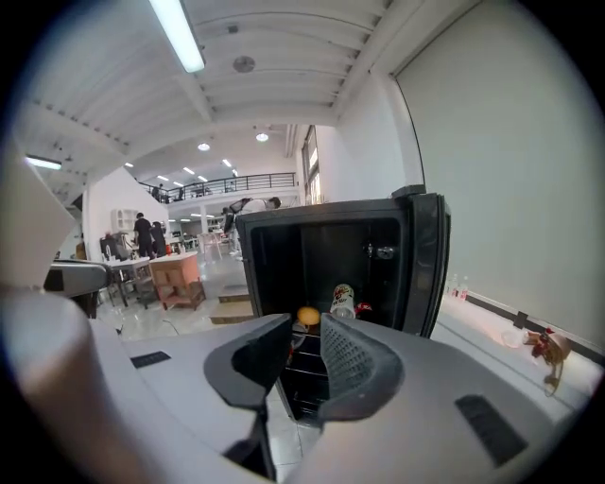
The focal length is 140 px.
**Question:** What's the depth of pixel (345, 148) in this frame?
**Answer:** About 207 cm.

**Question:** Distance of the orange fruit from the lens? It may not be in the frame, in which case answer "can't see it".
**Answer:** About 54 cm.

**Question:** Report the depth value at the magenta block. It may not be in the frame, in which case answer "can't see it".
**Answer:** can't see it

